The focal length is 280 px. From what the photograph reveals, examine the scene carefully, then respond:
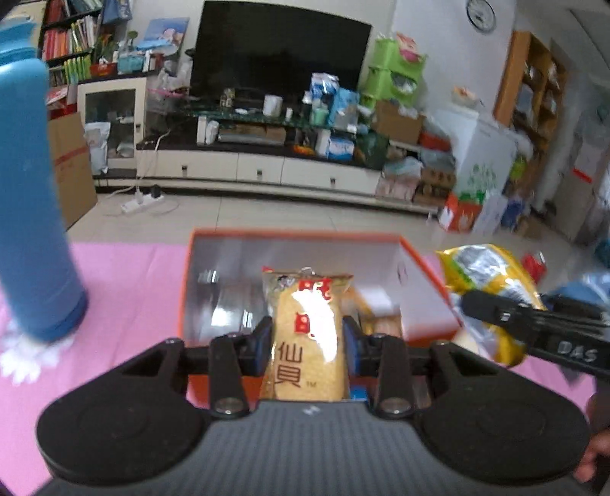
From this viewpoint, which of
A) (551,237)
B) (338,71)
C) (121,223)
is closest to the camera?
(121,223)

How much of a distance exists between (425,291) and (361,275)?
0.103 m

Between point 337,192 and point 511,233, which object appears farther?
point 511,233

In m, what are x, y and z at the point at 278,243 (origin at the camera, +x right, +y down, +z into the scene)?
(-0.043, -0.012, 0.347)

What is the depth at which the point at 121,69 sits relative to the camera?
102.1 cm

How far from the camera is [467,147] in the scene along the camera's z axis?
156.5cm

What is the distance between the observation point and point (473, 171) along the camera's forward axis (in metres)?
1.677

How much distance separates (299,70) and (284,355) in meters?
1.698

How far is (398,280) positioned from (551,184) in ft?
13.342

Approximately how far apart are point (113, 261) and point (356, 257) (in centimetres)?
37.5

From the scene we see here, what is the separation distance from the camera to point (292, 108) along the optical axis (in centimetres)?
145.2

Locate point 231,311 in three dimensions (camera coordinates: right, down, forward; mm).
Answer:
(-98, 69, 322)

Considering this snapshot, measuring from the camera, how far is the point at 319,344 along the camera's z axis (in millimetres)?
129

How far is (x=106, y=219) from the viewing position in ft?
3.638

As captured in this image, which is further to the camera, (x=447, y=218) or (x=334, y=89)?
(x=447, y=218)

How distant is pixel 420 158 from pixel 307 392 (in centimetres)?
178.0

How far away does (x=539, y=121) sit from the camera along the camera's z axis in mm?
2009

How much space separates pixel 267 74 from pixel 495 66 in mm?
2015

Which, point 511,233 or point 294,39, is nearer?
point 294,39

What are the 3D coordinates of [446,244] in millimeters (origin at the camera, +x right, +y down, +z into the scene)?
(804, -52, 1590)

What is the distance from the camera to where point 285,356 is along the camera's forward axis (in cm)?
12.8

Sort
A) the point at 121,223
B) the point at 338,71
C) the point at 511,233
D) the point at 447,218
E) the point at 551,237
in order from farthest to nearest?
the point at 551,237
the point at 511,233
the point at 447,218
the point at 338,71
the point at 121,223

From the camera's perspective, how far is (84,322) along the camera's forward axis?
10.50 inches
